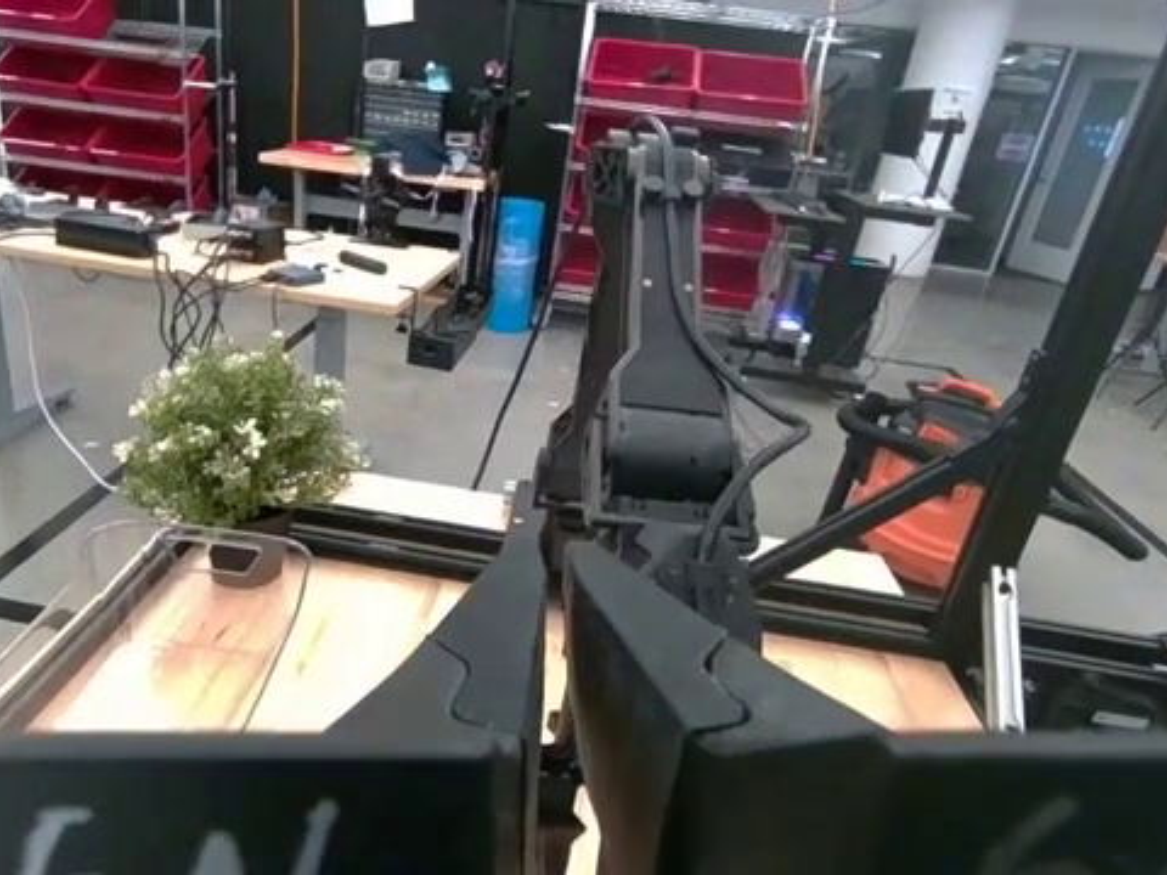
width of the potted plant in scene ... 19.1 centimetres
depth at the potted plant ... 61.7 centimetres
